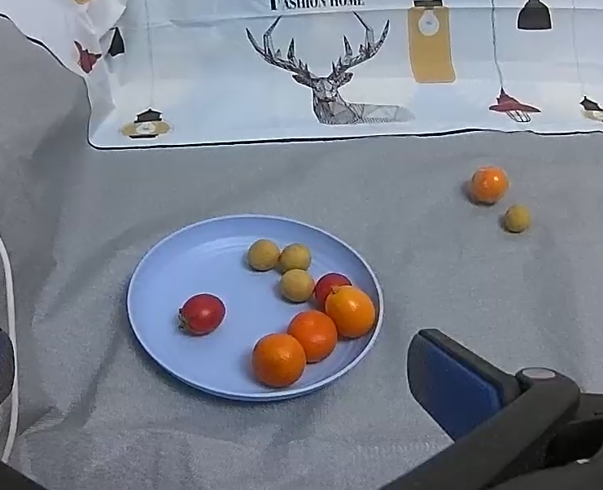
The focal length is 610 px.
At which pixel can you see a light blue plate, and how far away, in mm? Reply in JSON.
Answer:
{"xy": [161, 330], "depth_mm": 445}

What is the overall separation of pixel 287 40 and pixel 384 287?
40.5 centimetres

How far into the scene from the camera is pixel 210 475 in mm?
352

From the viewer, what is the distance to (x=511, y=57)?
0.793 meters

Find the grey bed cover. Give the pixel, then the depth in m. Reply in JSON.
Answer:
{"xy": [86, 213], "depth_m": 0.550}

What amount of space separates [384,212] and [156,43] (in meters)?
0.385

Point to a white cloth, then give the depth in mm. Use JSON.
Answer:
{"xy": [477, 42], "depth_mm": 783}

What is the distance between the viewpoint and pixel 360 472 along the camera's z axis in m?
0.369

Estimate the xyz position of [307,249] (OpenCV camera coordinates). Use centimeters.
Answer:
(0.5, 0.4, 51.2)

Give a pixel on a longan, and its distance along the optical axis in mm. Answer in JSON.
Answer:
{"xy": [515, 217], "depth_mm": 569}

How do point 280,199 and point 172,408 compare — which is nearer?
point 172,408

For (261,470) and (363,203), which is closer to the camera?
(261,470)

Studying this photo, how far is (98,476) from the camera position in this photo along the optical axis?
339mm

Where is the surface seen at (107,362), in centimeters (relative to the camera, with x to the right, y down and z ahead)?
(-13.8, 8.7, 41.5)

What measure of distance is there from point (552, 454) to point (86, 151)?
2.004 feet

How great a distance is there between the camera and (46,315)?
441 millimetres

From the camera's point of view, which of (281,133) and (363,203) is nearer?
(363,203)

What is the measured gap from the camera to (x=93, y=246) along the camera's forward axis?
515 millimetres

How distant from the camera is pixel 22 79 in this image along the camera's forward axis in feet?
1.620

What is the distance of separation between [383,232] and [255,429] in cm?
24.8

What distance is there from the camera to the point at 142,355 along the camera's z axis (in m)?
0.422
